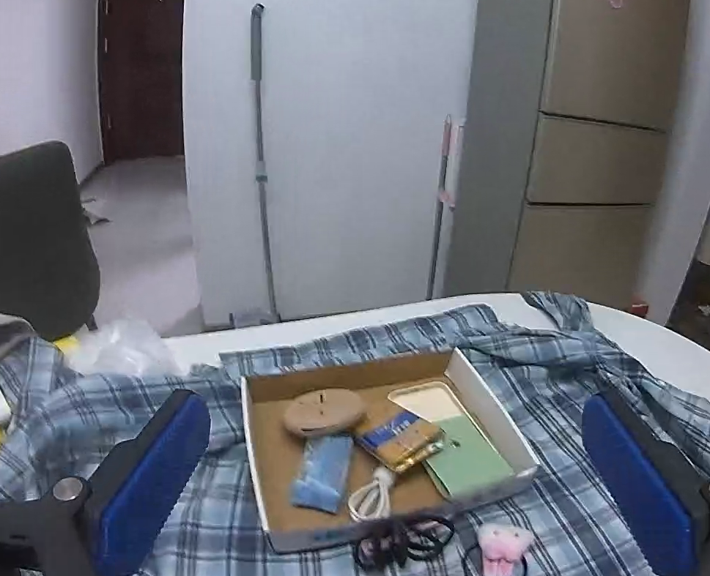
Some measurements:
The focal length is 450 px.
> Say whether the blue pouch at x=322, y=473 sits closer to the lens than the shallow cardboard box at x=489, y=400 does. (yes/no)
yes
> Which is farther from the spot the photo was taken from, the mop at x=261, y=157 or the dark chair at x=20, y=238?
the mop
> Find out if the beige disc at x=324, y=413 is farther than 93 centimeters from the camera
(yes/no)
no
